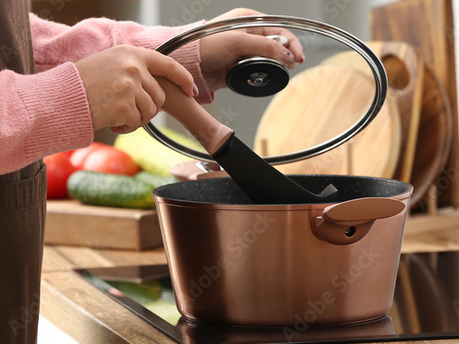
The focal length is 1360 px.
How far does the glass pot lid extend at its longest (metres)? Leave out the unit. 0.24
